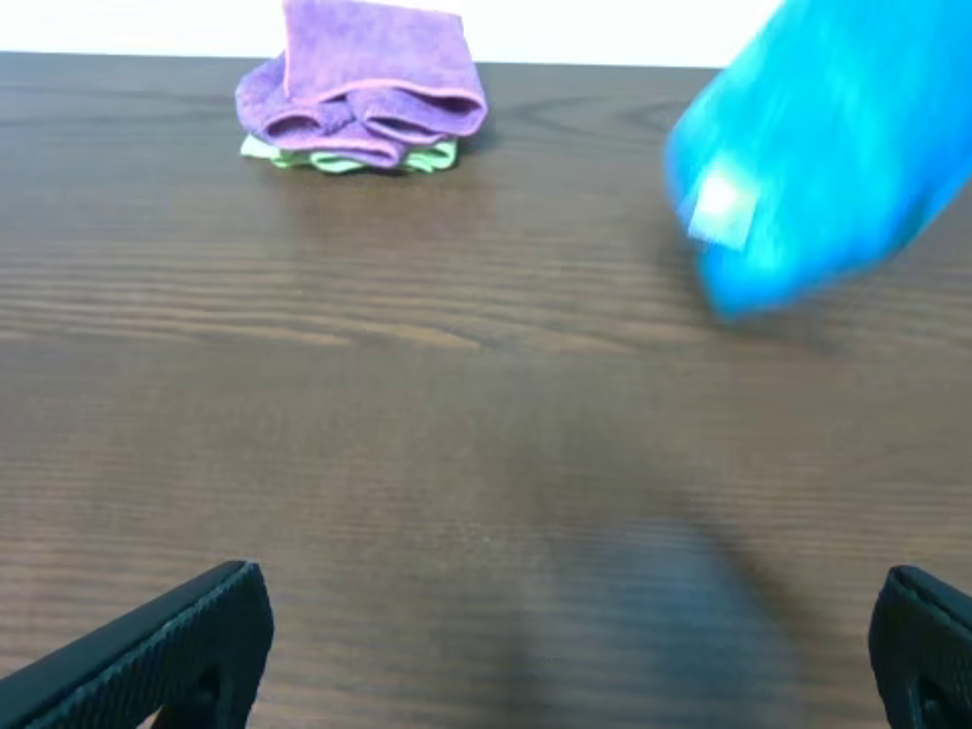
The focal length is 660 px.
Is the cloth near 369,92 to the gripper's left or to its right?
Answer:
Left
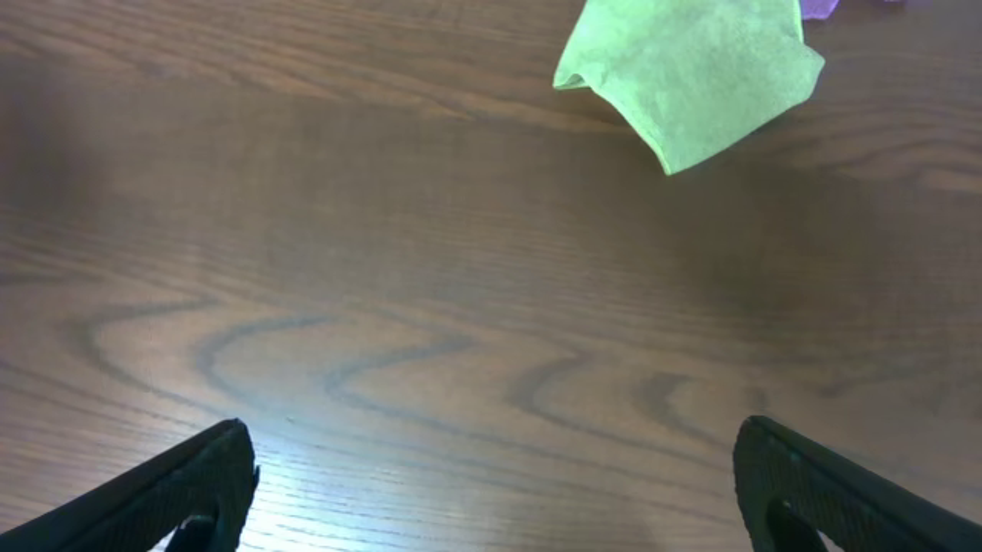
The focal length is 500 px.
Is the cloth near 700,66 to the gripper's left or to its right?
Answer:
Right
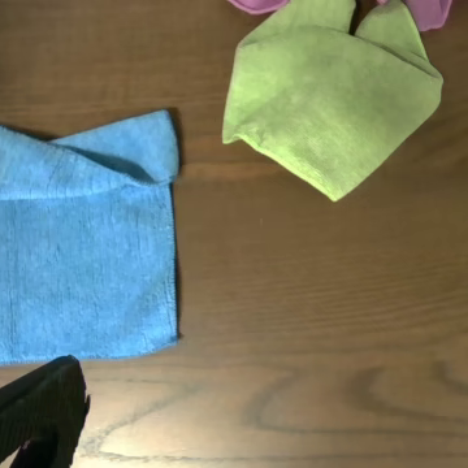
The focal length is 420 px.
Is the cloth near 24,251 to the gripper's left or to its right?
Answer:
Left
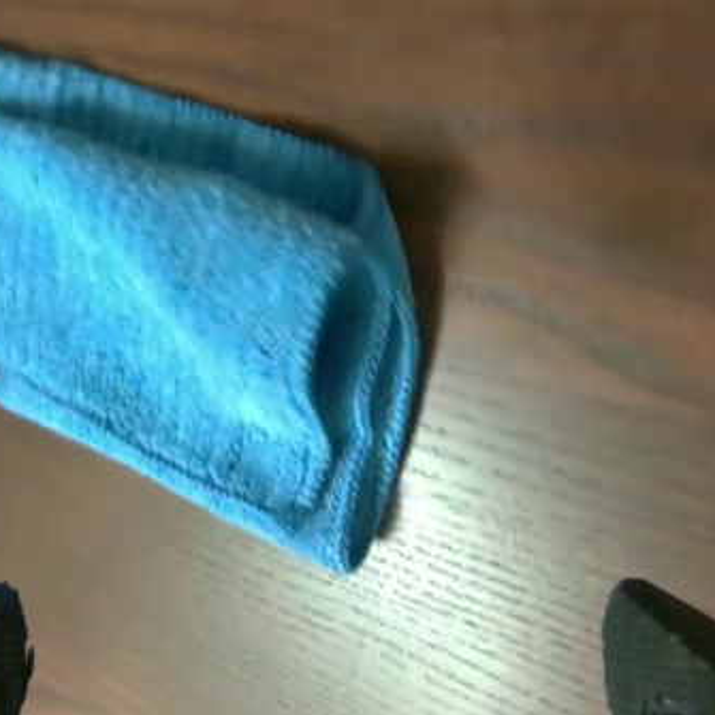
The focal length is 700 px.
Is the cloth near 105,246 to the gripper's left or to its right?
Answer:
Left
